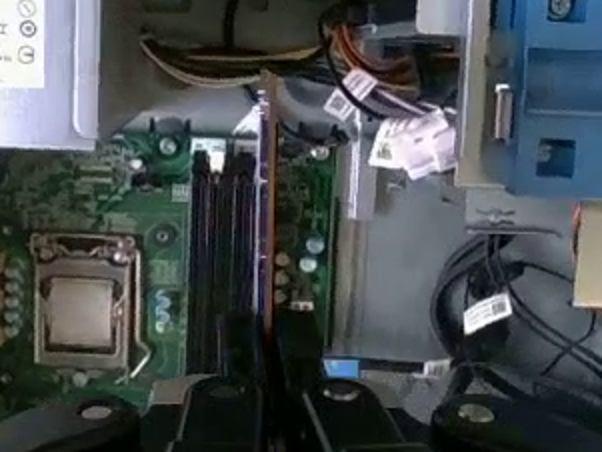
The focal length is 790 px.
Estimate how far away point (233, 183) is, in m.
0.373
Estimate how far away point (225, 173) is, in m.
0.373
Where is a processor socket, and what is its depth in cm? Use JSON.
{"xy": [87, 273], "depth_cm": 38.1}
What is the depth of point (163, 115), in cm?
38.6
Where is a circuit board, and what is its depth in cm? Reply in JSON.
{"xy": [19, 277], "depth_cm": 38.4}
